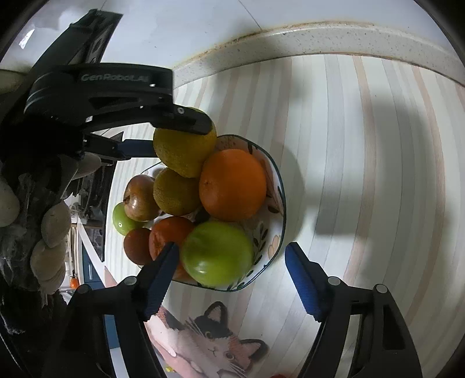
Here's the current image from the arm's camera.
A grasp on the green apple at (217,253) requires a jaw opening of about 2.3 inches.
